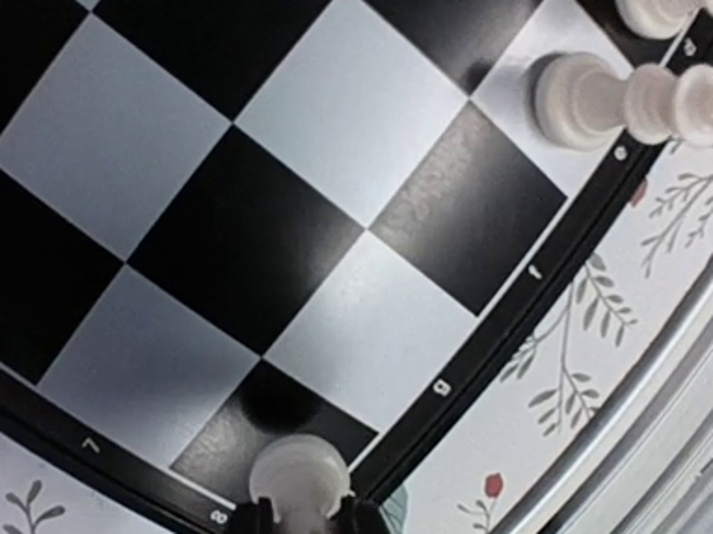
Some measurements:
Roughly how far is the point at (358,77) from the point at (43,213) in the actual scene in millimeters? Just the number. 61
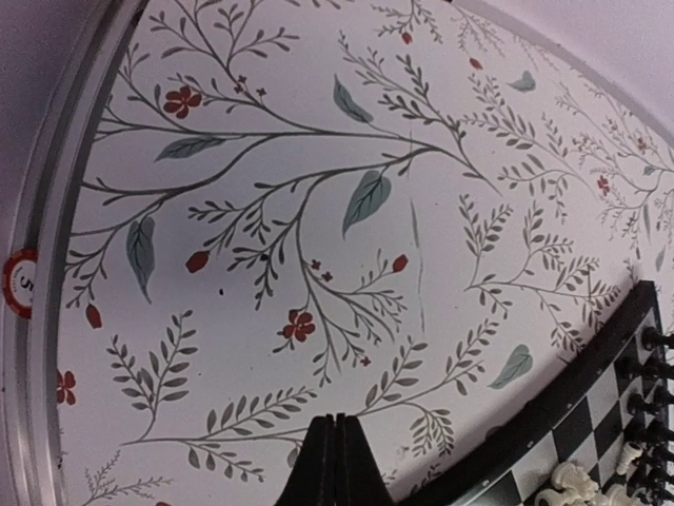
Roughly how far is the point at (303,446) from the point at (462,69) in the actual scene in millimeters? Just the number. 193
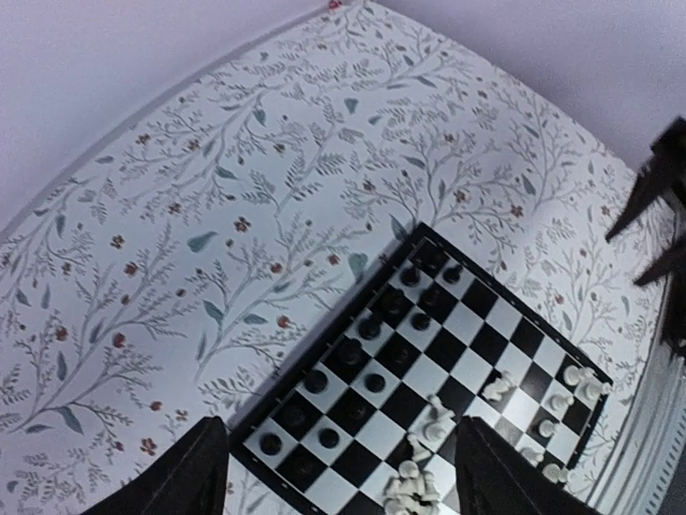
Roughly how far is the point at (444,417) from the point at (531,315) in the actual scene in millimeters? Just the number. 139
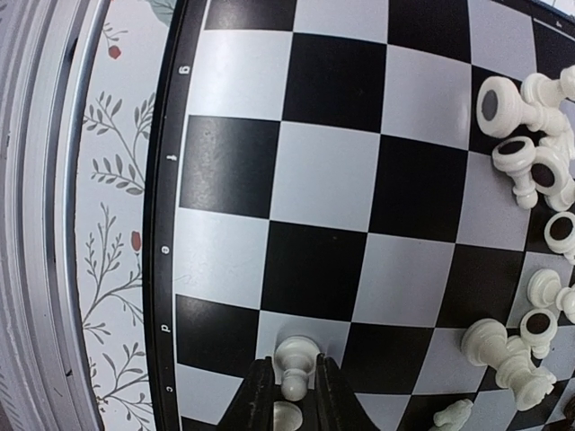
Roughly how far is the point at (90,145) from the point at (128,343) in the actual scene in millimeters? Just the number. 96
